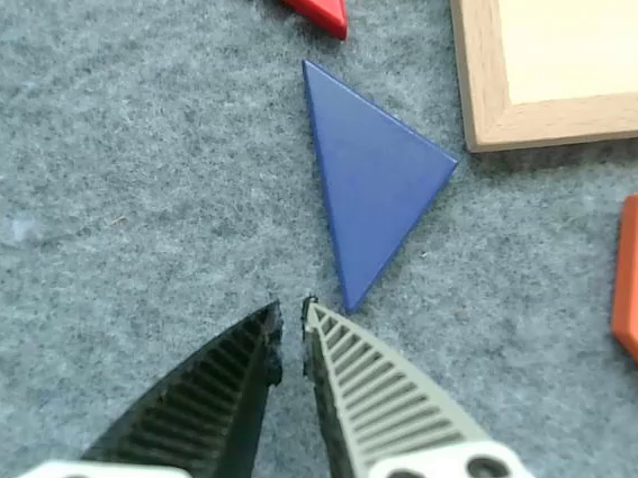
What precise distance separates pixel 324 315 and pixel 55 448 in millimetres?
80

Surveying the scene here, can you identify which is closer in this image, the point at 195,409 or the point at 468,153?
the point at 195,409

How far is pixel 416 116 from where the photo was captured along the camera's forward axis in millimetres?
136

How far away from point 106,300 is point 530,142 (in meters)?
0.12

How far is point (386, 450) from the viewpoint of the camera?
0.263 feet

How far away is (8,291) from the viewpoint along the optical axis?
135 millimetres

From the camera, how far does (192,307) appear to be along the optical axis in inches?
5.27

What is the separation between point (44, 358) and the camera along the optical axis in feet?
0.44

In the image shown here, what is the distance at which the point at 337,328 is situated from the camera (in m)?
0.11

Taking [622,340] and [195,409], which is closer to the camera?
[195,409]

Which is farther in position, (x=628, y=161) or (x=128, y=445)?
(x=628, y=161)

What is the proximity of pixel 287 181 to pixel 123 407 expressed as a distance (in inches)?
2.90

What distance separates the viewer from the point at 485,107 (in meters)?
0.13

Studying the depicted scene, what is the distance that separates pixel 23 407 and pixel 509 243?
0.14m

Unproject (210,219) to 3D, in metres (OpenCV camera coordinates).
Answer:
(-0.029, -0.005, 0.136)

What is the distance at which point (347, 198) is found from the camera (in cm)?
12.6

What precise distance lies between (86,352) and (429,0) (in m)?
0.13

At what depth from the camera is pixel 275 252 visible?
135 millimetres

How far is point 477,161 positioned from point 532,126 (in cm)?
1.5

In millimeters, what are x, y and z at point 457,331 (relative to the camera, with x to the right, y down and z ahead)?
(36, 24, 132)

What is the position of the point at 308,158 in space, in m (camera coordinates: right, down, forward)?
(-0.003, -0.022, 0.136)
